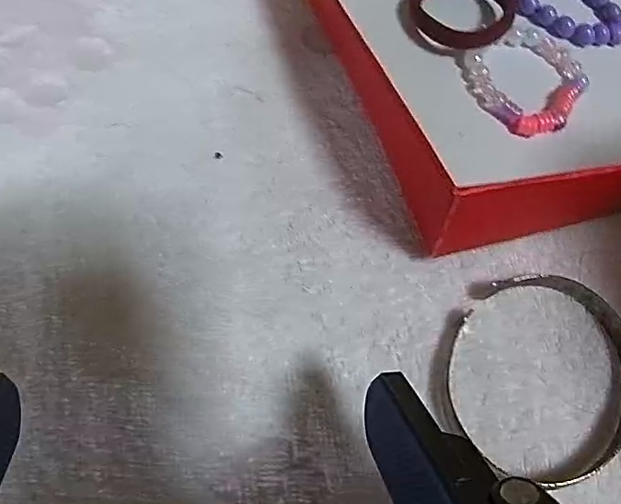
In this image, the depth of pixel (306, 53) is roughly 21.7 cm.
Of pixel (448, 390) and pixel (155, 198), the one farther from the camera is pixel (155, 198).
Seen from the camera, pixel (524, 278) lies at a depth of 16.4 cm.
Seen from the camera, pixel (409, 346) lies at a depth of 15.4 cm.
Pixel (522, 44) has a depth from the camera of 20.6 cm.
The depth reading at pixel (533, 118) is 18.3 cm.
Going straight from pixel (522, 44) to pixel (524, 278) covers 10.1 cm.
